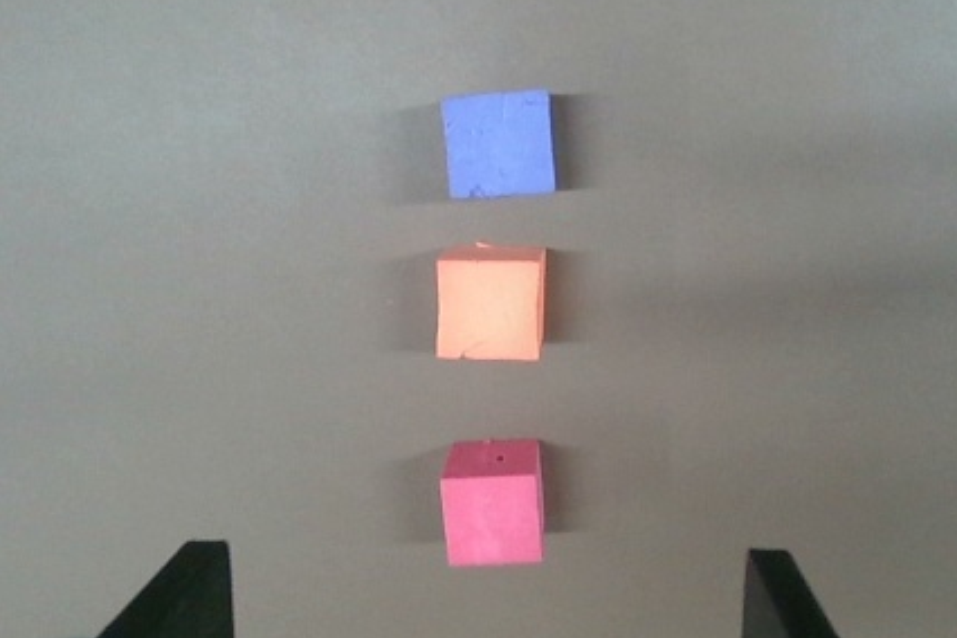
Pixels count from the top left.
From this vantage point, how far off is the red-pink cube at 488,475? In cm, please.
54cm.
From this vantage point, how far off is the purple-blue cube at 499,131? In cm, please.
50cm.
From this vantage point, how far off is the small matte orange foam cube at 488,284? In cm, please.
52cm.
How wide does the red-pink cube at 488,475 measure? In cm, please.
6cm.
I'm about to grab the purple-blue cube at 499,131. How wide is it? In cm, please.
6cm.
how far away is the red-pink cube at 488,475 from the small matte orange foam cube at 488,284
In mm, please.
121mm.
